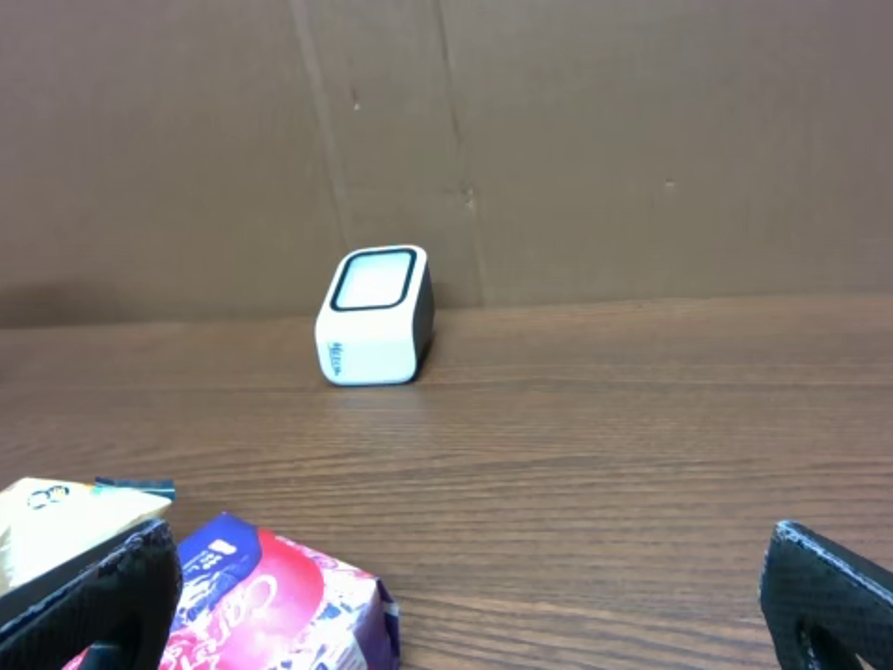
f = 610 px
> Relative to the gripper, how far over to the left or right is the packet at (49, 518)? I need it in inches.
left: 9.5in
> Tell me how much farther the gripper must advance to line up with the packet at (49, 518). I need it in inches.
about 7.6in
